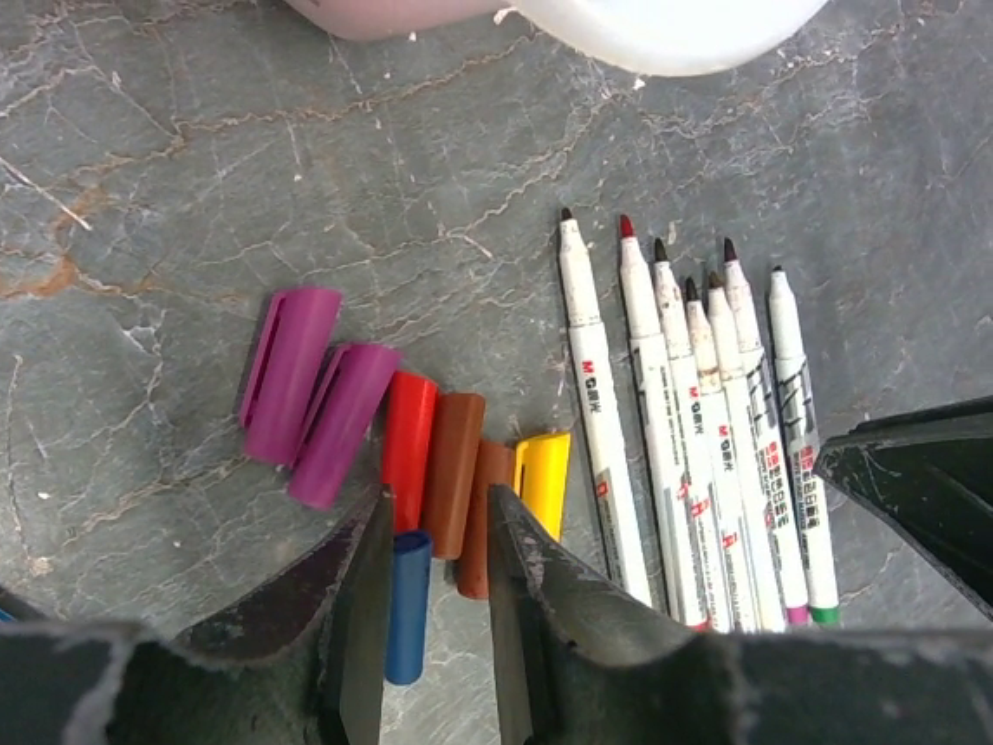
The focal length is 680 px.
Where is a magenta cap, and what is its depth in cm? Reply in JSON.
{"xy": [359, 371], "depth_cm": 15.9}
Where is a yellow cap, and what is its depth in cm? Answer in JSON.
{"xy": [539, 456], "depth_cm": 18.3}
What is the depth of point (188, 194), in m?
0.149
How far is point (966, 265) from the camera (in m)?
0.278
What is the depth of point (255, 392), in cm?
15.5
